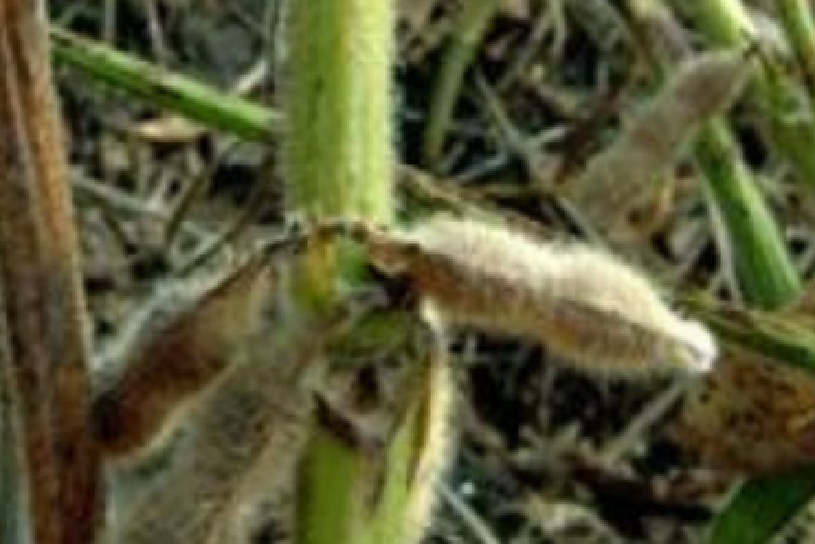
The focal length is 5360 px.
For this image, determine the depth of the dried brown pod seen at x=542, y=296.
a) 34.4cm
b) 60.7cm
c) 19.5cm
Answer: b
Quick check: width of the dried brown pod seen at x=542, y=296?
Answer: 1.1cm
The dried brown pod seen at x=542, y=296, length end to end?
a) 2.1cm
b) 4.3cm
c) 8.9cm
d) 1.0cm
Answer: b
